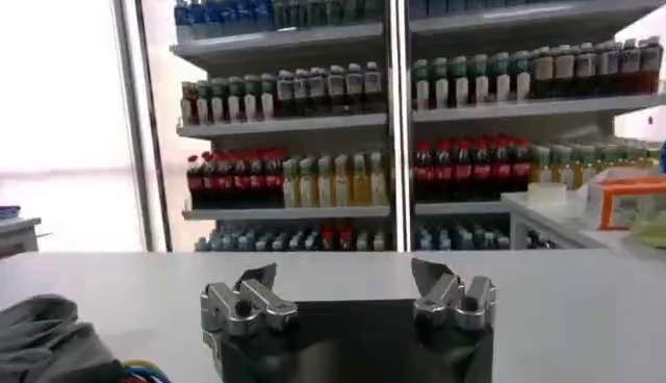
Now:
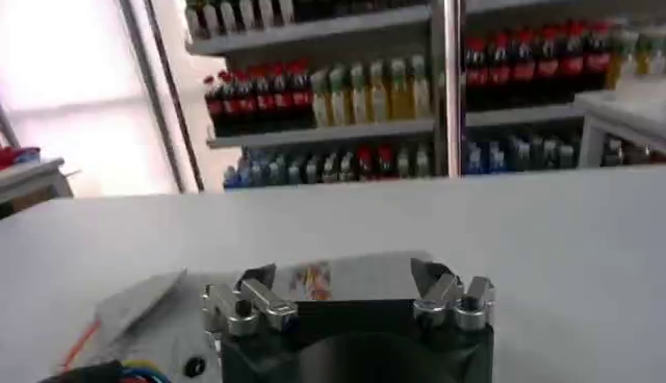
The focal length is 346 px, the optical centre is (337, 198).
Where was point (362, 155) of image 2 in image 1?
[326, 235]
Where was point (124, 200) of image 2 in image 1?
[95, 256]
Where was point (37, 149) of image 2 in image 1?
[18, 207]
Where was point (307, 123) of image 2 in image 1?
[277, 202]
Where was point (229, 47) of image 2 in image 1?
[215, 132]
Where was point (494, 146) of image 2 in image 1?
[443, 234]
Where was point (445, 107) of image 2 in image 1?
[395, 196]
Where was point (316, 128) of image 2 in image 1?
[285, 207]
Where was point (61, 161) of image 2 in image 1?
[38, 221]
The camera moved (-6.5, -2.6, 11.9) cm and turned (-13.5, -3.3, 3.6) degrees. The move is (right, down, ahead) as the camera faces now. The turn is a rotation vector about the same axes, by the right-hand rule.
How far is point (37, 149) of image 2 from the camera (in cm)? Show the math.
Match in image 1: (18, 207)
Lens distortion: small
With the camera's turn undone = (18, 207) rotated by (13.5, 3.3, -3.6) degrees = (47, 145)
Shift in x = 47 - 37 = 10 px
Pixels from centre = 47 - 337 = -290 px
Depth = (focal length * move right - pixels from centre * move ahead) / shift = (346 * (-6.5) - (-290) * 11.9) / 10 = (-2249 - (-3451)) / 10 = 1202 / 10 = 120.2 cm
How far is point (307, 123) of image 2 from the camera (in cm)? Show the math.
Match in image 1: (277, 202)
Lens distortion: small
With the camera's turn undone = (277, 202) rotated by (13.5, 3.3, -3.6) degrees = (294, 123)
Shift in x = 294 - 307 = -13 px
Pixels from centre = 294 - 337 = -43 px
Depth = (focal length * move right - pixels from centre * move ahead) / shift = (346 * (-6.5) - (-43) * 11.9) / (-13) = (-2249 - (-511.7)) / (-13) = -1737.3 / (-13) = 133.6 cm
